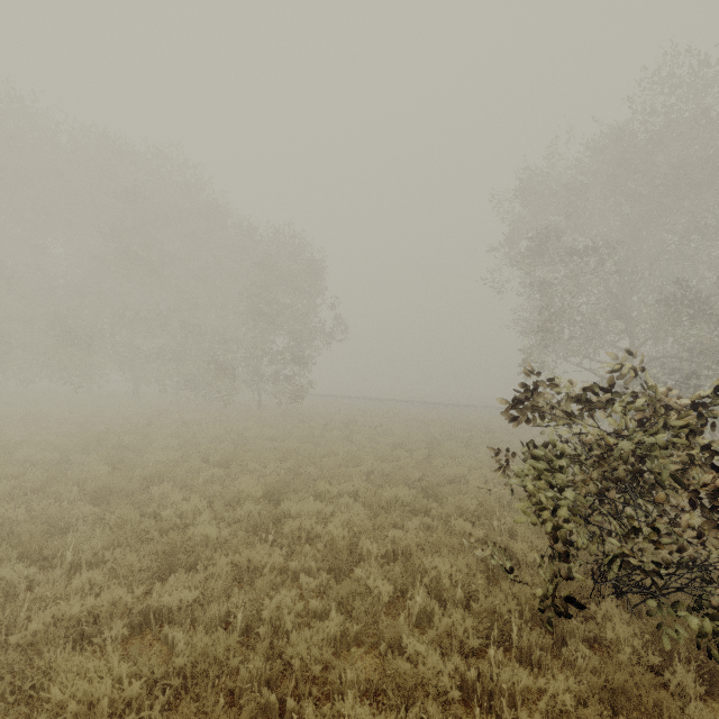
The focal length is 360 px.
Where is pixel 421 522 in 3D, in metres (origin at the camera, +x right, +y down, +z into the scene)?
(1.37, 3.58, 7.87)

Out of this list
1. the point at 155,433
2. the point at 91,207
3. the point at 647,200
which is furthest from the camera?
the point at 91,207

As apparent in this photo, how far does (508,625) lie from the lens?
4.50m

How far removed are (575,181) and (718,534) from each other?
68.3ft

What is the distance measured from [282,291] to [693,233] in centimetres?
2070

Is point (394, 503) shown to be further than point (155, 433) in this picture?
No

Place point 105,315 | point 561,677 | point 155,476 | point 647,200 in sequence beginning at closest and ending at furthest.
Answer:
point 561,677, point 155,476, point 647,200, point 105,315

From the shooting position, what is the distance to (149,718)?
3223mm

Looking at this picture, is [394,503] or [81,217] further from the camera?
[81,217]

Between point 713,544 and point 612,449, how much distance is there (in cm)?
136

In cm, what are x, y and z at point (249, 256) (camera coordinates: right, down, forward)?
(-690, -647, 2264)

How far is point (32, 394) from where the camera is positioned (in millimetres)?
21828

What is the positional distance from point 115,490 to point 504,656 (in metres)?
7.99

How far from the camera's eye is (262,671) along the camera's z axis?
3.65 meters

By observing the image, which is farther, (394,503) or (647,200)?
(647,200)

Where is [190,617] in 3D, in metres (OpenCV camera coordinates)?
(-2.06, 3.14, 4.38)

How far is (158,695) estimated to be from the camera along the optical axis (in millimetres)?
3318

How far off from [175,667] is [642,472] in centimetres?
532

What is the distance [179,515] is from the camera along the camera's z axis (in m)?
7.31

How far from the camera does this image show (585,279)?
55.1ft

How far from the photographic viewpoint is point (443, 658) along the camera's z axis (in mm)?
3979

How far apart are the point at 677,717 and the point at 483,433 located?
53.1 ft
